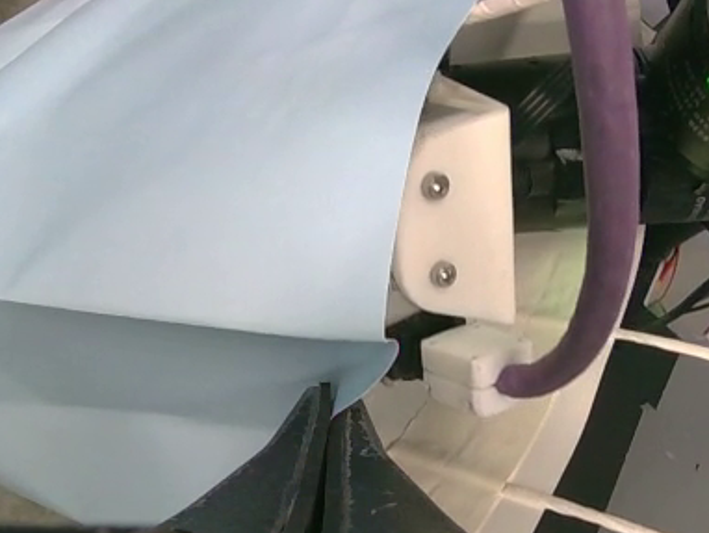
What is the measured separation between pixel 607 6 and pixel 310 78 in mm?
82

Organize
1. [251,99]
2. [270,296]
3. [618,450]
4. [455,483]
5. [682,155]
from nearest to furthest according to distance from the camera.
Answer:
[270,296] < [251,99] < [682,155] < [455,483] < [618,450]

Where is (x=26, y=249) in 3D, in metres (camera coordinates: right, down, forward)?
(-0.075, -0.004, 0.168)

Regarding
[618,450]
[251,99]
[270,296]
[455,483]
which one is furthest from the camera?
[618,450]

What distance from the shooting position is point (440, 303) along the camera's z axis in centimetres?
15.6

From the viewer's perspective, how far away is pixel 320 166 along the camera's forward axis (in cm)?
14.5

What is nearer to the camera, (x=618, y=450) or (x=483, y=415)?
(x=483, y=415)

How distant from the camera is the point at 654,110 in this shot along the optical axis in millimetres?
197

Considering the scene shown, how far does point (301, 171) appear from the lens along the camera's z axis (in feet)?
0.480

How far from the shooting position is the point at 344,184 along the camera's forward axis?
14.2 centimetres

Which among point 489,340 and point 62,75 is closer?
point 489,340

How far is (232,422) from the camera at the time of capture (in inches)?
6.53

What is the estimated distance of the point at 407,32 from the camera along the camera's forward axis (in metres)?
0.155

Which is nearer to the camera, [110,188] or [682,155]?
[110,188]

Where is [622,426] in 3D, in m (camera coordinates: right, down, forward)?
(0.176, 0.105, 0.466)

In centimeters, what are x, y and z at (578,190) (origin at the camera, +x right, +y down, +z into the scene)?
(6.7, -2.2, 21.8)

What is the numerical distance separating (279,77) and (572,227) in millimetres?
113

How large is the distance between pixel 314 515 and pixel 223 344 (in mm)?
72

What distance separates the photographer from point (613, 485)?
44.5 centimetres

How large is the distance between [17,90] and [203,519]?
161mm

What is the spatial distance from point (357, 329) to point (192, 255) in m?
0.038

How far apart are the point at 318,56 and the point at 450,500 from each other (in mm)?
134

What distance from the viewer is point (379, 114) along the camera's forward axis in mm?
146
